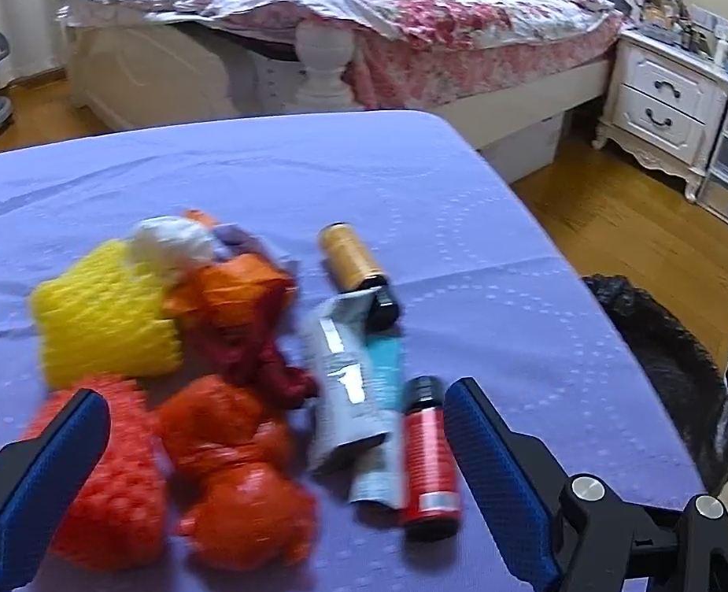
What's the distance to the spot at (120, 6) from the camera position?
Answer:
41.6 inches
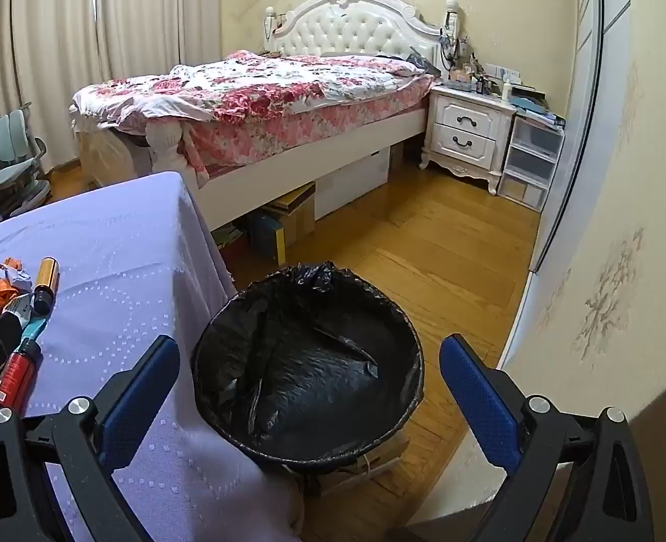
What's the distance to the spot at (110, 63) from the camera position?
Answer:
71.9 inches
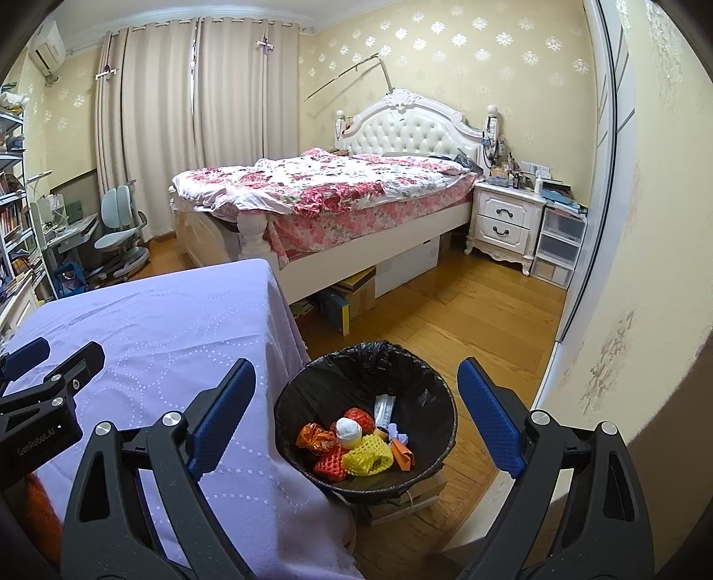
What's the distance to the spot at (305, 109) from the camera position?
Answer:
120.6 inches
